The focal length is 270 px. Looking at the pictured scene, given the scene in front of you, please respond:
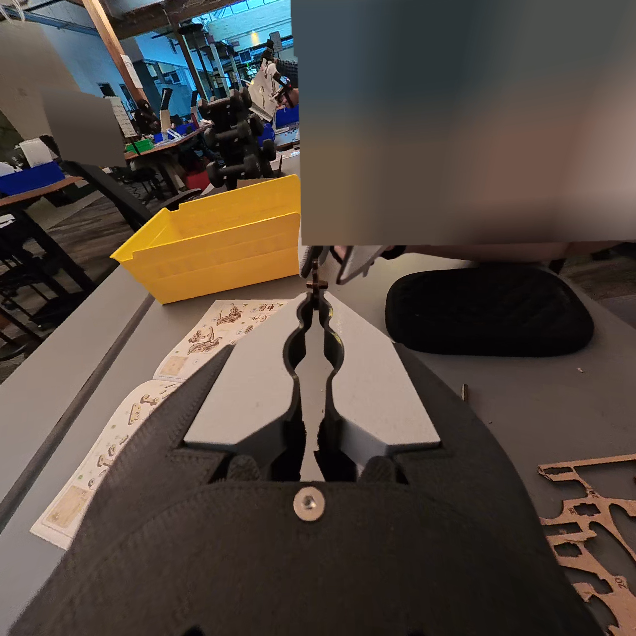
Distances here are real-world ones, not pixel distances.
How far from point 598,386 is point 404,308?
0.546ft

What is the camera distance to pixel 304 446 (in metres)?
0.226

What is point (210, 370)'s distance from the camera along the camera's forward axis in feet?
0.281

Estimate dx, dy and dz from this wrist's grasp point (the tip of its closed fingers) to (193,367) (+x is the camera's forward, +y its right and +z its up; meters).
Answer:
(0.167, -0.148, -0.074)

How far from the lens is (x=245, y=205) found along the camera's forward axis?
0.540m

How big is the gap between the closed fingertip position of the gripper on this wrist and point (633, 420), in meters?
0.246

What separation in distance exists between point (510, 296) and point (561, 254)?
109 mm

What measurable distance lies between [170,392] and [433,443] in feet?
0.985

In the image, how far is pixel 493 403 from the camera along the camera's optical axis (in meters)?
0.220

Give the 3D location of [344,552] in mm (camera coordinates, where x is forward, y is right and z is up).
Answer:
(44, 4, -39)

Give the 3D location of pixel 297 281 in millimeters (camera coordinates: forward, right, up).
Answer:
(423, -32, 59)

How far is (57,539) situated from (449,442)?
0.316m

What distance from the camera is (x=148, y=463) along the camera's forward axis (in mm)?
61

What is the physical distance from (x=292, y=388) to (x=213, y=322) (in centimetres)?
33.7

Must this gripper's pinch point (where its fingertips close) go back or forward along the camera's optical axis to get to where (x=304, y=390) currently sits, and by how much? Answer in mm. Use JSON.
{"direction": "forward", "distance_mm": 116}

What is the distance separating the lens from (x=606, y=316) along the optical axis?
0.259 metres

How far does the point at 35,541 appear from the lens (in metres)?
0.215

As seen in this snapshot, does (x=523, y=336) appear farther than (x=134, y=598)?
Yes

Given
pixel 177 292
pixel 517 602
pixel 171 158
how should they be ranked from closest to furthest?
pixel 517 602 → pixel 177 292 → pixel 171 158

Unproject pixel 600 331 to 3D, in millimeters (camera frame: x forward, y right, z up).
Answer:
(248, 263, -12)

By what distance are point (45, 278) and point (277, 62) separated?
2.011 meters

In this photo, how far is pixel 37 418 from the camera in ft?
1.041

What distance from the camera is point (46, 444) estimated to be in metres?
0.285

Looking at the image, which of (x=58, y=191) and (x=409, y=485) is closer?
(x=409, y=485)

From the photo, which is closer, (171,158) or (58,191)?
(58,191)

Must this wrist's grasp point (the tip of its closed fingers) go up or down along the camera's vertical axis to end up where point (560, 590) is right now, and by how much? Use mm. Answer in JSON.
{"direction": "down", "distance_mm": 58}

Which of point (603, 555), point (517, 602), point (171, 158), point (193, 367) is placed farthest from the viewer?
point (171, 158)
